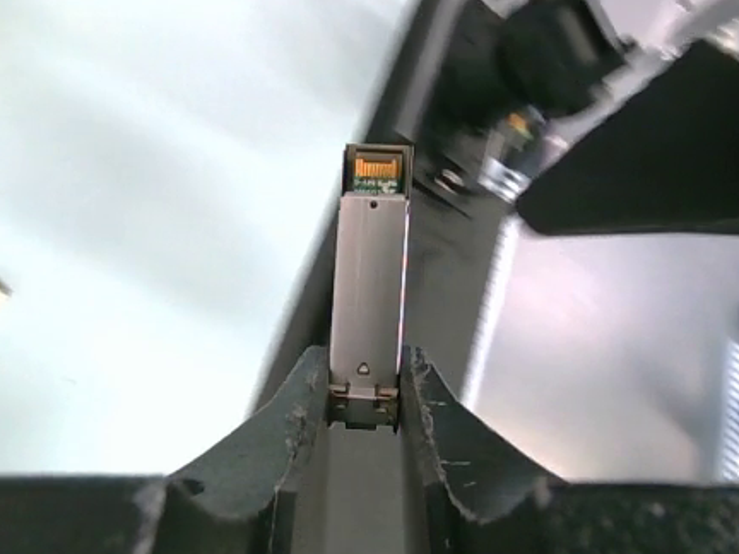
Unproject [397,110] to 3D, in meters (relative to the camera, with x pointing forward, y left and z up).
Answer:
(0.521, -0.022, 0.130)

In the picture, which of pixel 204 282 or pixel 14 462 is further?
pixel 204 282

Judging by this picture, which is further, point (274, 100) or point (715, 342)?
point (715, 342)

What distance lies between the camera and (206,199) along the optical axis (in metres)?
0.415

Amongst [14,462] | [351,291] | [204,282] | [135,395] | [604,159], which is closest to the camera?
[351,291]

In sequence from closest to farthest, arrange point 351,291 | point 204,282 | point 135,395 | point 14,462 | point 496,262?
point 351,291
point 14,462
point 135,395
point 204,282
point 496,262

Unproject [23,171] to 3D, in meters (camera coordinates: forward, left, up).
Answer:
(0.357, 0.186, 0.056)

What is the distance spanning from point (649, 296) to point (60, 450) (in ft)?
1.762

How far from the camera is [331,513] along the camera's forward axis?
1.361ft

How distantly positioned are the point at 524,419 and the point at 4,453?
1.187 feet

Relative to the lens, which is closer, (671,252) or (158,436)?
(158,436)

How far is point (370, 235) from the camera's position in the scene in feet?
0.416

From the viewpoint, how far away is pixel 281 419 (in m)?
0.100

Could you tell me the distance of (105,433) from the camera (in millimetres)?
355

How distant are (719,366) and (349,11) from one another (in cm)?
52.2

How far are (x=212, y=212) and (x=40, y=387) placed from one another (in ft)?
0.463

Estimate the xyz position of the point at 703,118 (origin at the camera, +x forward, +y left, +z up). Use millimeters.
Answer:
(172, -87, 41)

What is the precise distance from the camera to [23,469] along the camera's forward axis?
330 millimetres

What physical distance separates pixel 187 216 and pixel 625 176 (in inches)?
11.50

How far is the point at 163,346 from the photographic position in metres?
0.382

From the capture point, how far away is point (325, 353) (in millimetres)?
138

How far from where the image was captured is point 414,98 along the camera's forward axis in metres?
0.529

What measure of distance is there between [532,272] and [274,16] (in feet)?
0.943
